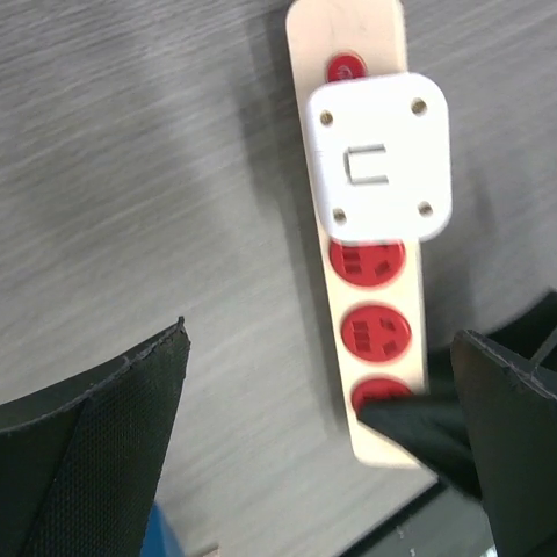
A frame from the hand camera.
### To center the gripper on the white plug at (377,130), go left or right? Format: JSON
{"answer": "right"}

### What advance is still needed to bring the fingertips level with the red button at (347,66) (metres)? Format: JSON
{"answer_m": 0.10}

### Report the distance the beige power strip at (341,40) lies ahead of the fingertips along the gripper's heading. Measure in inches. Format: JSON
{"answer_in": 4}

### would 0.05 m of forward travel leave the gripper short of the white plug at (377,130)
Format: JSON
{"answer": true}

